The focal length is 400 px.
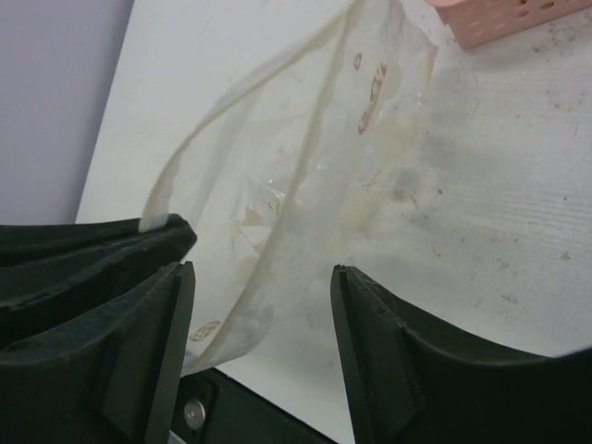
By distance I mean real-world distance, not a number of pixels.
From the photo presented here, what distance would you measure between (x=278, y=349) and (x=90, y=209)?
39.6 cm

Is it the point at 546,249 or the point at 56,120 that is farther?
the point at 56,120

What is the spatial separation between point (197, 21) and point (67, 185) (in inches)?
12.86

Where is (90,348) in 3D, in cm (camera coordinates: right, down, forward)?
(-3.6, 2.2, 6.7)

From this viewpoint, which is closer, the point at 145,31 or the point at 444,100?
the point at 444,100

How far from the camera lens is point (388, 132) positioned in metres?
0.357

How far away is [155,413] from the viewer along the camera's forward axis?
10.2 centimetres

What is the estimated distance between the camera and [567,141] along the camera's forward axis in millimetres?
286

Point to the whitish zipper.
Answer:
[303,157]

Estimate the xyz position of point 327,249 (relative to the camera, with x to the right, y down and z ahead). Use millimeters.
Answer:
(28, 25, 370)

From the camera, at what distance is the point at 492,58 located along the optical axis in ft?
1.052

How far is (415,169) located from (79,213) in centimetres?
52.3

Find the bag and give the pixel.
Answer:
[288,185]

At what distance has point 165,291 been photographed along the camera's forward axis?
0.111 meters

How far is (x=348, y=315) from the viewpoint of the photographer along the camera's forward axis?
123mm

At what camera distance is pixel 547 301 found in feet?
0.911

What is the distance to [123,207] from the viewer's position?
551mm

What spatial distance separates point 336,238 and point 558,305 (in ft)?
0.559

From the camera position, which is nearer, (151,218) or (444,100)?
(151,218)
